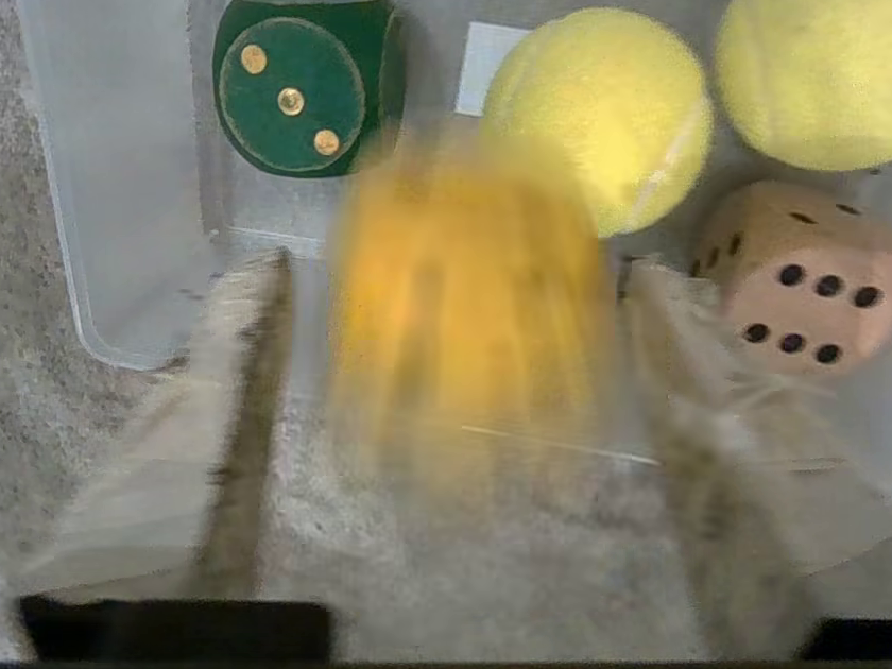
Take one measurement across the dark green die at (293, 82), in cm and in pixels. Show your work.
Physical size ≈ 5.8 cm
Edges: (212, 82), (406, 82)
Size in pixels = 406 − 212 = 194 px
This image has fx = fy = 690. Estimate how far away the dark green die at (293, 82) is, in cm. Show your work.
Depth = focal length × physical size / size in pixels = 690 × 5.8 / 194 = 20.6 cm
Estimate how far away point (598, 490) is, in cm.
31.1
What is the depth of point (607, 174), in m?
0.184
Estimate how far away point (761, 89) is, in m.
0.174
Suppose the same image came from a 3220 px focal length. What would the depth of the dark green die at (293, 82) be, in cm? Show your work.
Depth = focal length × physical size / size in pixels = 3220 × 5.8 / 194 = 96.3 cm
